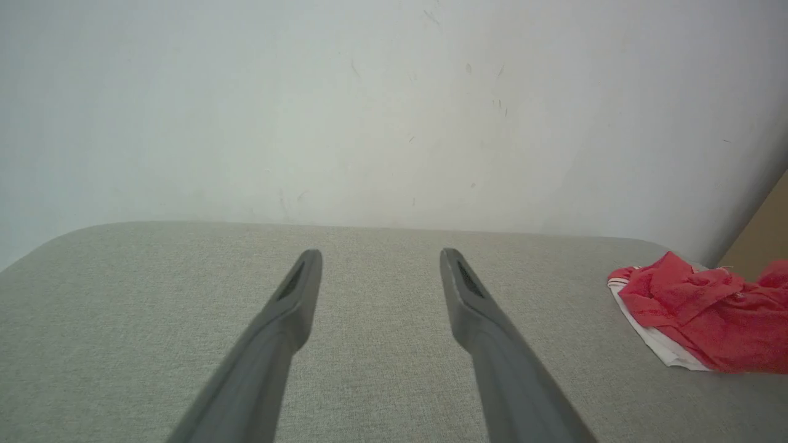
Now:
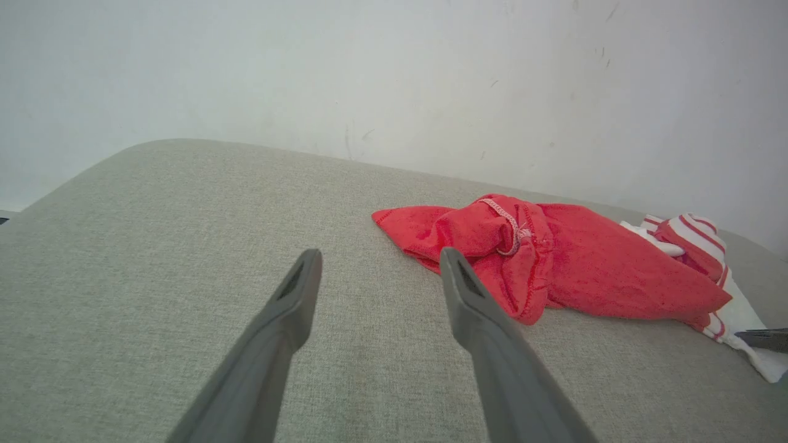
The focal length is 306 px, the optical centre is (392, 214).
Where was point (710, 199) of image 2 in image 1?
[620, 215]
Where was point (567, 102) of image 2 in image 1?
[479, 149]
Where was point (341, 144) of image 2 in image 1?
[277, 207]
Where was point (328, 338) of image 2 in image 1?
hidden
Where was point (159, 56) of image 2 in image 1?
[80, 141]
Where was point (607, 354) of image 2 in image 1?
hidden
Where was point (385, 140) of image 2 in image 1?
[320, 199]
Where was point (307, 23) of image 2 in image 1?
[230, 102]
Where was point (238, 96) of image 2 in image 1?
[166, 173]
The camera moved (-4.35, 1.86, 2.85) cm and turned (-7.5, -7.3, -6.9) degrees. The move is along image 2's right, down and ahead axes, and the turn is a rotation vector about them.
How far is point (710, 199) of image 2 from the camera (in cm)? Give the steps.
In image 1: (620, 215)
Lens distortion: too large to triangulate
Estimated depth ≈ 66.1 cm
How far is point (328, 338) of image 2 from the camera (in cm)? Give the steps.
In image 1: hidden, so can't triangulate
Estimated depth ≈ 18.7 cm
